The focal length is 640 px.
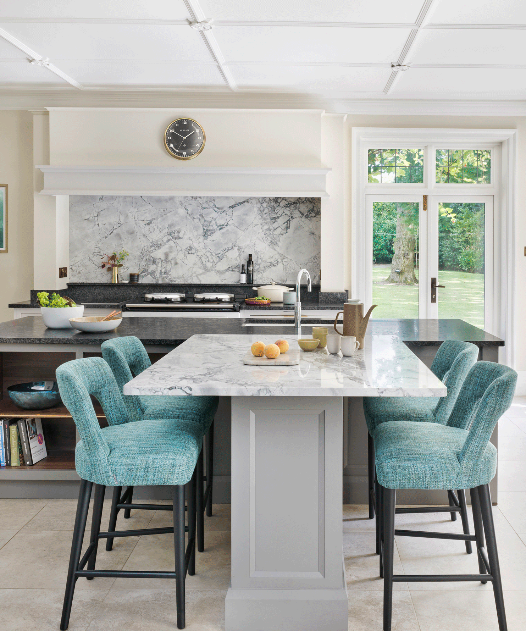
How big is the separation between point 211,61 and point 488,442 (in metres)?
3.58

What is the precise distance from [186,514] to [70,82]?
153 inches

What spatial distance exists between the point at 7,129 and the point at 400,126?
11.6ft

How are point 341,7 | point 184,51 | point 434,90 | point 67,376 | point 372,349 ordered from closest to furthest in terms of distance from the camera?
1. point 67,376
2. point 372,349
3. point 341,7
4. point 184,51
5. point 434,90

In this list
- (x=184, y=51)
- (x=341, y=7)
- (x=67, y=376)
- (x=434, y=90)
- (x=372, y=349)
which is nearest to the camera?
(x=67, y=376)

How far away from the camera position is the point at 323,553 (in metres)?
2.18

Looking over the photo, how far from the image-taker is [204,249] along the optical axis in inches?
244

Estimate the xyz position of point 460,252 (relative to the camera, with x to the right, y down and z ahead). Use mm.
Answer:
(1894, -606, 6096)

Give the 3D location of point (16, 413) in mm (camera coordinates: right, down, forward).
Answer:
(-1288, 513, 3413)

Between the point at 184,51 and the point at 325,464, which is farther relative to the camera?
the point at 184,51

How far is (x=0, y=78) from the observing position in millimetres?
5355

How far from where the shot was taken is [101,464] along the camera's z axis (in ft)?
7.13

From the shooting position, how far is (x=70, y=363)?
2334mm

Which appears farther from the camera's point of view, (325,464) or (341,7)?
(341,7)

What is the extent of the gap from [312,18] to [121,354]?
2.37m

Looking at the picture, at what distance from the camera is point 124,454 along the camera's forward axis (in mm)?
2199

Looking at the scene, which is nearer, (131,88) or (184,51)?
(184,51)

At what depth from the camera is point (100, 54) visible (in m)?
4.54

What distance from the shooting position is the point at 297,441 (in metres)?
2.16

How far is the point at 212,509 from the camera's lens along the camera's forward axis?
328 centimetres

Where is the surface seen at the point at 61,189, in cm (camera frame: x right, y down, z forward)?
(-172, -108, 556)

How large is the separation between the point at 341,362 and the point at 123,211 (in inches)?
167

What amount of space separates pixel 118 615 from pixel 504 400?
1.52m
